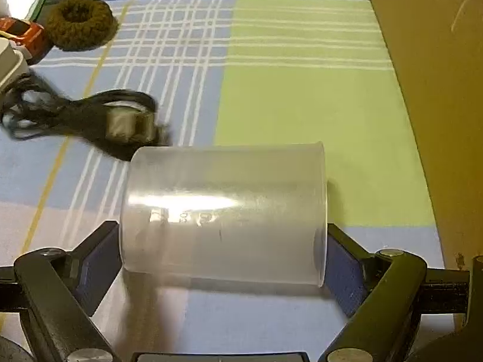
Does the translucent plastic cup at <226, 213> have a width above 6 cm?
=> no
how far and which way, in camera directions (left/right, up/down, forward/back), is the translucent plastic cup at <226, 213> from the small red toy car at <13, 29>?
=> 13.5 cm right, 8.8 cm down, 13.0 cm back
